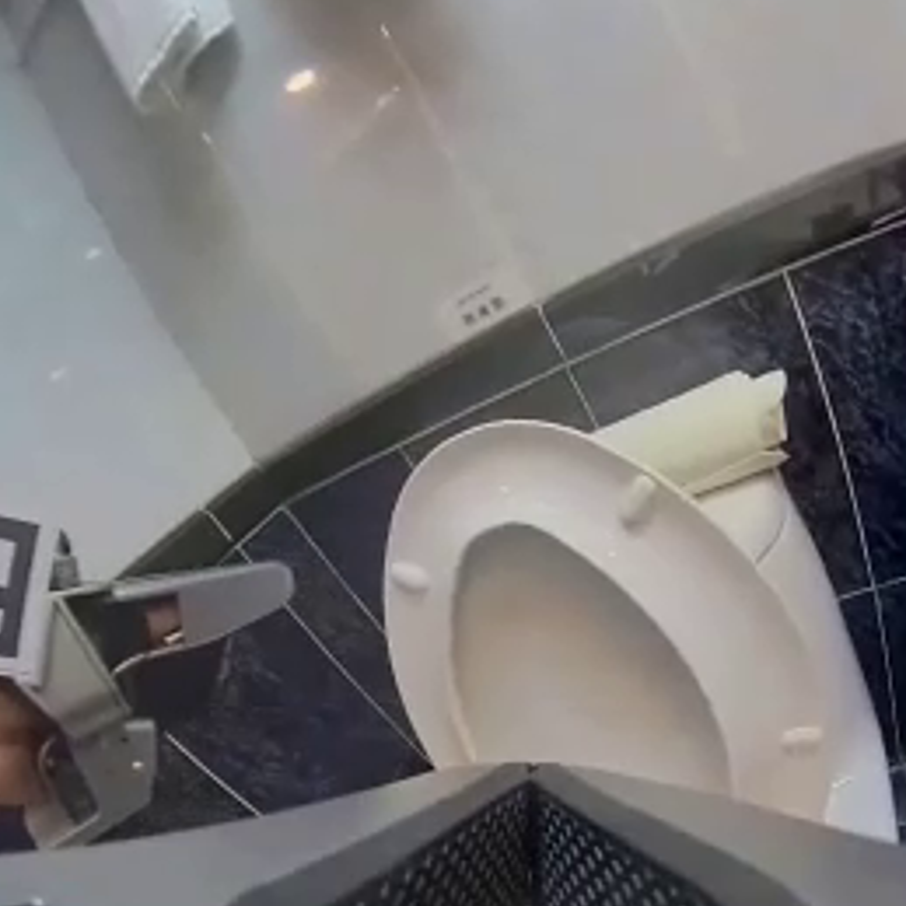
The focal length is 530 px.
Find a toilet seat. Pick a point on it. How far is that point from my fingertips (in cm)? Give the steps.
Where the fingertips would meet: pixel (502, 747), depth ≈ 10.7 cm
Toilet seat: pixel (568, 610), depth ≈ 41.5 cm
Forward = object depth - fingertip depth = 41.5 - 10.7 = 30.8 cm
Right of the fingertips ≈ 3.3 cm
Down from the fingertips ≈ 3.6 cm
Distance = √(forward² + right² + down²) = √(30.8² + 3.3² + 3.6²) = 31.2 cm
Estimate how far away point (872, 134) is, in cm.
36.1
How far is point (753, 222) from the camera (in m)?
0.42
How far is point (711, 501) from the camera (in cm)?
45.6
